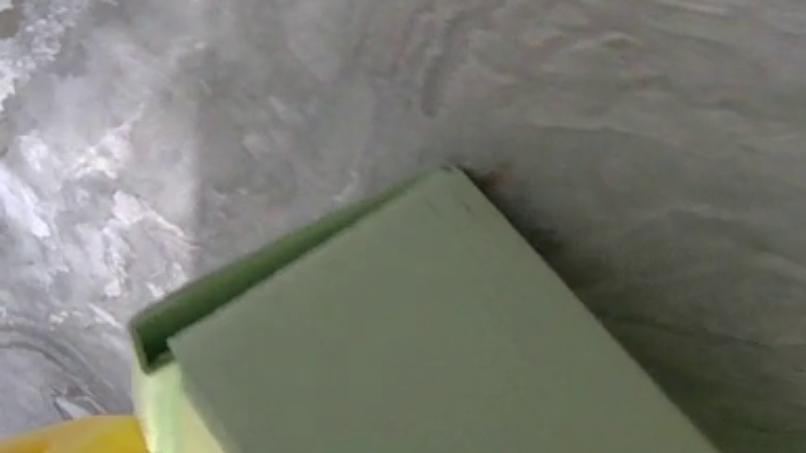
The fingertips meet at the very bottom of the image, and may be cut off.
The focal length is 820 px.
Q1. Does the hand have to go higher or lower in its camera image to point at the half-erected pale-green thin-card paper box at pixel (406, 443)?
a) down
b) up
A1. b

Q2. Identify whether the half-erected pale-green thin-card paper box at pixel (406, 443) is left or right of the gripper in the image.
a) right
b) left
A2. b

